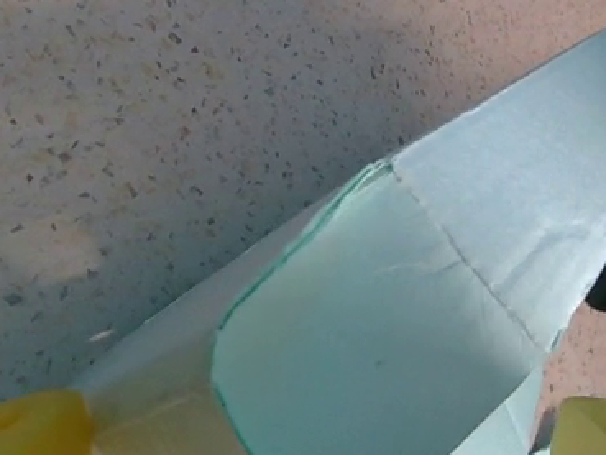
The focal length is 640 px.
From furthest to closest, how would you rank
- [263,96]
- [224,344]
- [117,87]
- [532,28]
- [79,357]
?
[532,28]
[263,96]
[117,87]
[79,357]
[224,344]

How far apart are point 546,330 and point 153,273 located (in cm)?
11.5

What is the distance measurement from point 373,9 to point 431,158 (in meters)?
0.195

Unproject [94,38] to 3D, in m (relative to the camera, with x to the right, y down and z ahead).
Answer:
(-0.062, -0.057, 0.189)

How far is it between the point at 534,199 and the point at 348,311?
0.053m

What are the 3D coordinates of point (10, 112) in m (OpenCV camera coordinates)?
(-0.077, -0.030, 0.168)

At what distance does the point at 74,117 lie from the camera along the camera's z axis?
18.0 centimetres

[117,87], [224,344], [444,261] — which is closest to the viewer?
[224,344]

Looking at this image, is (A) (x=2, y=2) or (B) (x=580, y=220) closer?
(B) (x=580, y=220)

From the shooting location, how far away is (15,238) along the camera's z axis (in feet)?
0.534

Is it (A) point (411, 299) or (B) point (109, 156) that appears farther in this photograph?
(B) point (109, 156)

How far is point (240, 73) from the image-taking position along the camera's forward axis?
22.4cm

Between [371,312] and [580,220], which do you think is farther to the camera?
[580,220]

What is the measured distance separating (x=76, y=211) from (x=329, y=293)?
10.8 centimetres

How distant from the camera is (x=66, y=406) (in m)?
0.088

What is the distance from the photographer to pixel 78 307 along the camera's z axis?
17.0cm

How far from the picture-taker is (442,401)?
9.1 cm

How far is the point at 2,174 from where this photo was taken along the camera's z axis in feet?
0.538

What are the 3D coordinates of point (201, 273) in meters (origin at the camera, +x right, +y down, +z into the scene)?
(-0.031, 0.014, 0.197)

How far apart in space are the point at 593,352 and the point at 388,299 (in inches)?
11.77

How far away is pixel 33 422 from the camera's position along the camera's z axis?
0.265 feet

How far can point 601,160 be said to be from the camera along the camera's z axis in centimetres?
14.2

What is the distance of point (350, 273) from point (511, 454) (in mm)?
217
